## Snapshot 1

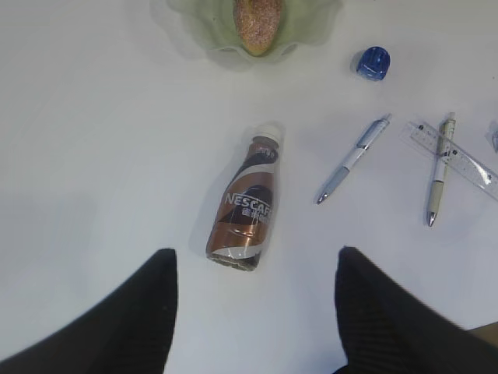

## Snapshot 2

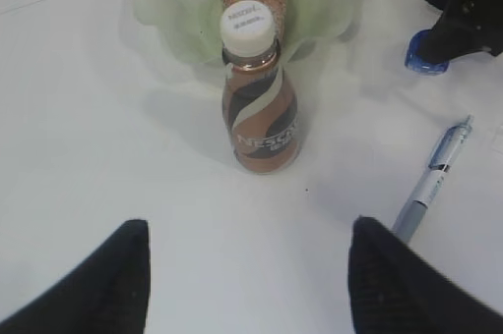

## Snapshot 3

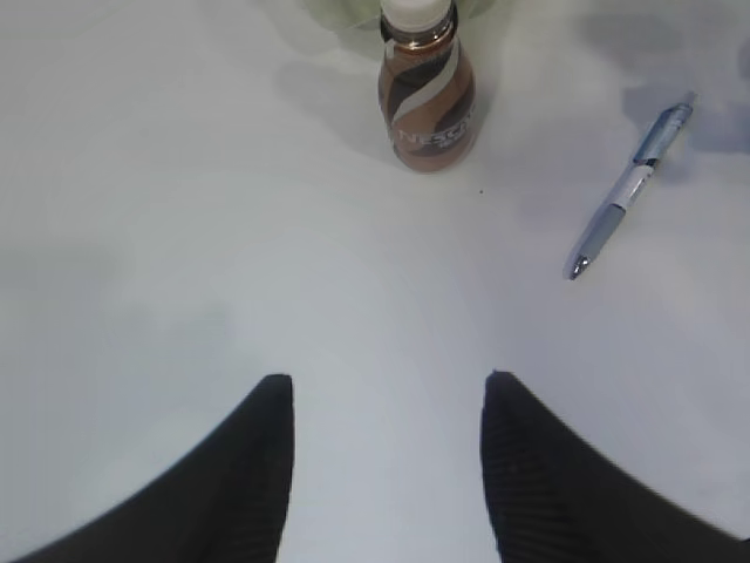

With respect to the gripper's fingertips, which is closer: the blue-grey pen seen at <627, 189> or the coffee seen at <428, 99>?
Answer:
The coffee.
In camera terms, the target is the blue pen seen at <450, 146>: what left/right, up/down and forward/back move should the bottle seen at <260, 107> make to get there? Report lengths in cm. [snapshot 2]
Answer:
16 cm right, then 3 cm down, then 7 cm forward.
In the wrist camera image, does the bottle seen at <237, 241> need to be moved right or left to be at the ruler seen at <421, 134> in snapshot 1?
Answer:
Right.
